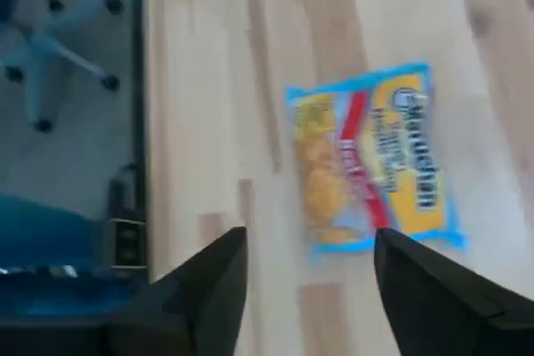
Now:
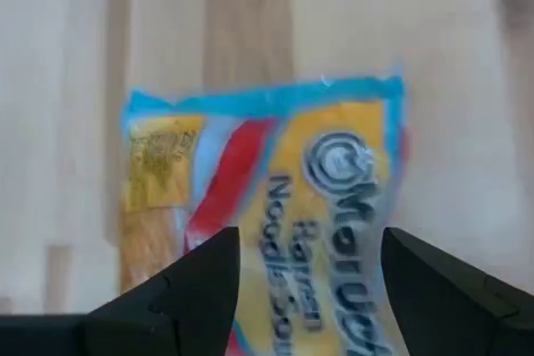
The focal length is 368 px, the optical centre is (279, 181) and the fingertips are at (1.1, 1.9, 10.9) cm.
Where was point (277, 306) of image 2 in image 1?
[386, 162]
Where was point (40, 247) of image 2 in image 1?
[234, 184]
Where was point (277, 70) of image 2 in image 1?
[359, 68]
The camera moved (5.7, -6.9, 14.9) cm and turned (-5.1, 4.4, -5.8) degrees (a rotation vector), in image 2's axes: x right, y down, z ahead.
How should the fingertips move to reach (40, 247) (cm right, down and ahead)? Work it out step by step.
Match in image 1: (234, 184)
Lens distortion: small
With the camera's turn undone = (234, 184) rotated by (5.1, -4.4, 5.8) degrees = (206, 145)
Shift in x = 206 - 40 = 166 px
Pixels from centre = 206 - 279 = -73 px
Depth = (focal length × move right - pixels from centre × move ahead) / shift = (368 × 5.7 - (-73) × 14.9) / 166 = (2097.6 - (-1087.7)) / 166 = 3185.3 / 166 = 19.2 cm
Right of the camera ≈ -12.7 cm
Down from the camera ≈ 3.5 cm
From the fingertips = (right, down, depth) - fingertips = (-12.7, 3.5, 19.2) - (1.1, 1.9, 10.9) = (-13.8, 1.6, 8.3) cm
Between the fingers? no
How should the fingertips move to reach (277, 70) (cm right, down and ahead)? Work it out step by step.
Match in image 1: (359, 68)
Lens distortion: small
With the camera's turn undone = (359, 68) rotated by (5.1, -4.4, 5.8) degrees = (345, 41)
Shift in x = 345 - 277 = 68 px
Pixels from centre = 345 - 279 = 66 px
Depth = (focal length × move right - pixels from centre × move ahead) / shift = (368 × 5.7 - 66 × 14.9) / 68 = (2097.6 - 983.4) / 68 = 1114.2 / 68 = 16.4 cm
Right of the camera = (x - centre x) × depth / focal length = (277 - 279) × 16.4 / 368 = -0.1 cm
Down from the camera = (y - centre y) × depth / focal length = (70 - 181) × 16.4 / 368 = -4.9 cm
From the fingertips = (right, down, depth) - fingertips = (-0.1, -4.9, 16.4) - (1.1, 1.9, 10.9) = (-1.2, -6.8, 5.5) cm
Between the fingers? no
